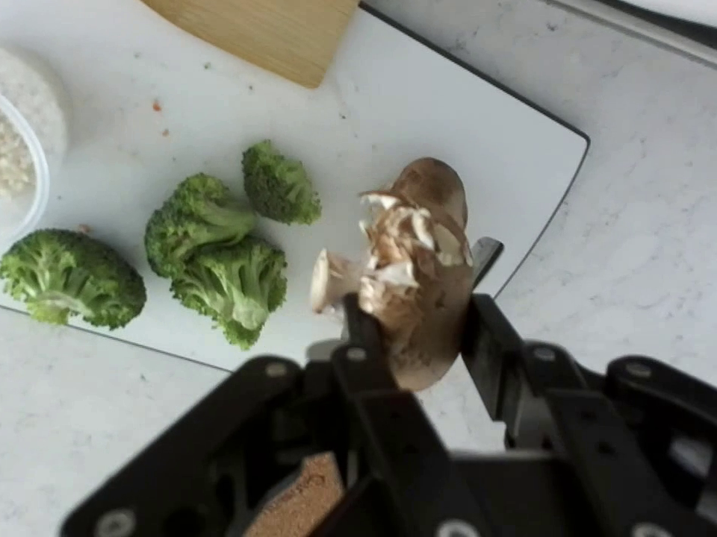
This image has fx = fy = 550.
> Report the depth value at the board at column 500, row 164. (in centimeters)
I'd say 28.4 cm.
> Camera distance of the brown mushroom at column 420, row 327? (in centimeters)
Around 15.1 cm.
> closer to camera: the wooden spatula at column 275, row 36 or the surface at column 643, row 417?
Going with the surface at column 643, row 417.
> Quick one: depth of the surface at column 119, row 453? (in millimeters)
Somewhere near 361 mm.
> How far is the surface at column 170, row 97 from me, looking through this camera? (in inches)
Its depth is about 9.1 in.
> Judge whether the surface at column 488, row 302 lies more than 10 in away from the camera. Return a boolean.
false
